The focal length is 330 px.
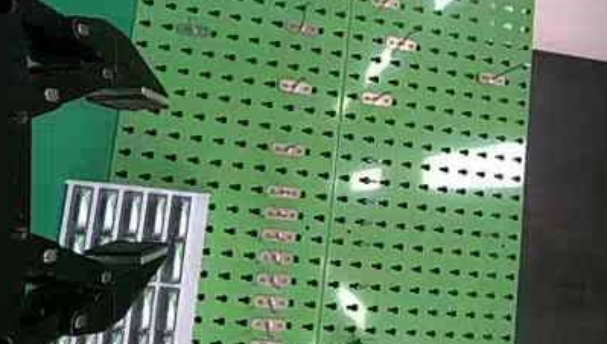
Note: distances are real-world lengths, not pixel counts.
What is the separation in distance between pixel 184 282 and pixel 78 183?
25.2 centimetres

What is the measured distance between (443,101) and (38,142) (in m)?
0.826

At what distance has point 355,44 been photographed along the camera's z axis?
2.634ft

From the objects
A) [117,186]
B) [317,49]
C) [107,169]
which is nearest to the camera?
[117,186]

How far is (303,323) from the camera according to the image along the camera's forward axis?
74.3 cm

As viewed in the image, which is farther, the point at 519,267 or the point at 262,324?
the point at 519,267

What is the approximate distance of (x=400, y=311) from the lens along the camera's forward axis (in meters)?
0.772

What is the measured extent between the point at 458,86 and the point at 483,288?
50.9 centimetres

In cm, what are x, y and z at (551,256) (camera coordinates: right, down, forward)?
(68.9, 23.5, 89.8)

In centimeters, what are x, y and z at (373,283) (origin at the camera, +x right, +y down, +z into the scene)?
(16.5, 26.3, 76.9)

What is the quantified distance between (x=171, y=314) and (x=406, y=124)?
2.142 feet

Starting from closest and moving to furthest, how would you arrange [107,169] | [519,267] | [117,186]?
[117,186] < [107,169] < [519,267]

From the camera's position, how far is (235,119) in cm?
75.6

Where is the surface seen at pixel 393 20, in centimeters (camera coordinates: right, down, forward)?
(22.5, -38.0, 82.0)

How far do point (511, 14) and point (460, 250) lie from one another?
638 millimetres

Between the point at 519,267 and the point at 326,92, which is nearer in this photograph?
the point at 326,92

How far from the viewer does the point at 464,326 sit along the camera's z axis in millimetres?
788

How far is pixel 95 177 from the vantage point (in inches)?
25.93

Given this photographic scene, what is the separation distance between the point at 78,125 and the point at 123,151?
16.4cm

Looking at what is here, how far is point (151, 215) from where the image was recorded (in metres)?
0.583

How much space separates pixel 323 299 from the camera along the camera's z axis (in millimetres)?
753

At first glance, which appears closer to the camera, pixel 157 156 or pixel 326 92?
pixel 157 156

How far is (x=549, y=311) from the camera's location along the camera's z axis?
0.890 m
